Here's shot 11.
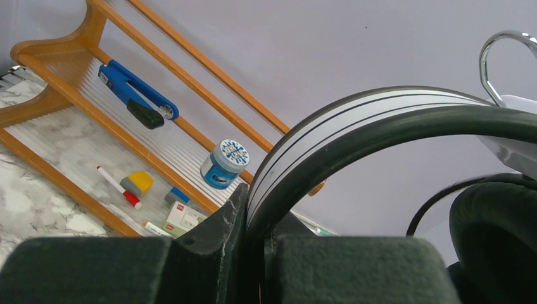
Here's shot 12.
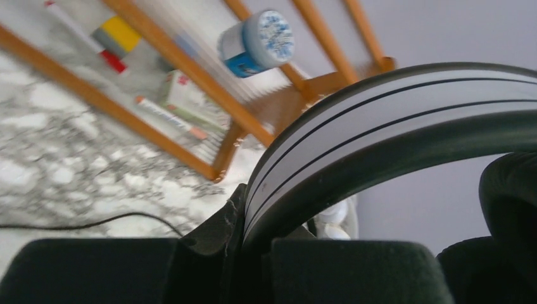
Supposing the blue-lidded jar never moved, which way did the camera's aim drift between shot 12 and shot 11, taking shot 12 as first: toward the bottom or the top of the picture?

the top

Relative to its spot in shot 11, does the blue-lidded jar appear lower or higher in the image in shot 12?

higher

